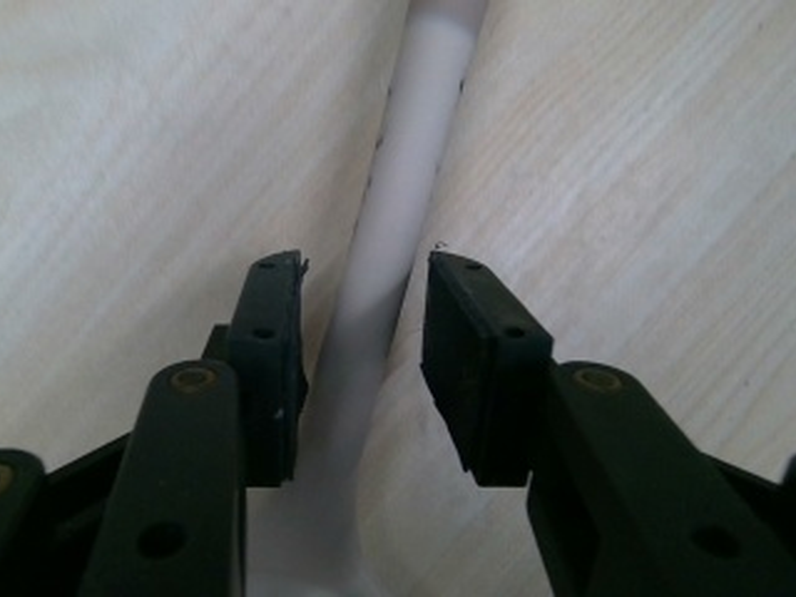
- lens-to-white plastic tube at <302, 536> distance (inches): 4.7
